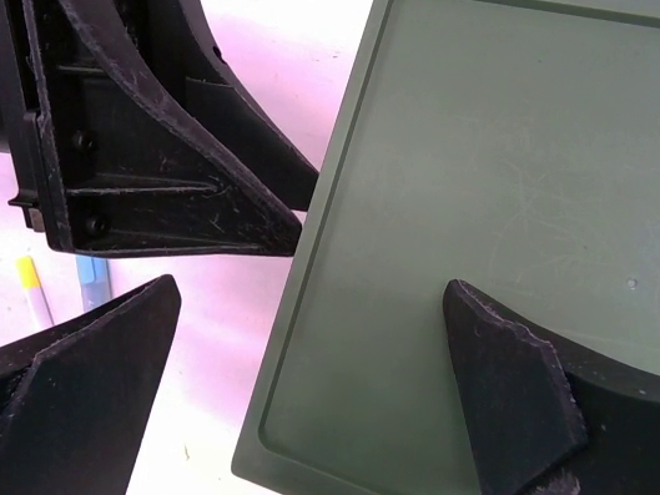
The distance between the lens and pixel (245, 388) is 383 millimetres.
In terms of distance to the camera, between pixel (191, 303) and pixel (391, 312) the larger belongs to pixel (191, 303).
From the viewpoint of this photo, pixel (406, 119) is 162 millimetres away.
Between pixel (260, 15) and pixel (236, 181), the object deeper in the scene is pixel (260, 15).
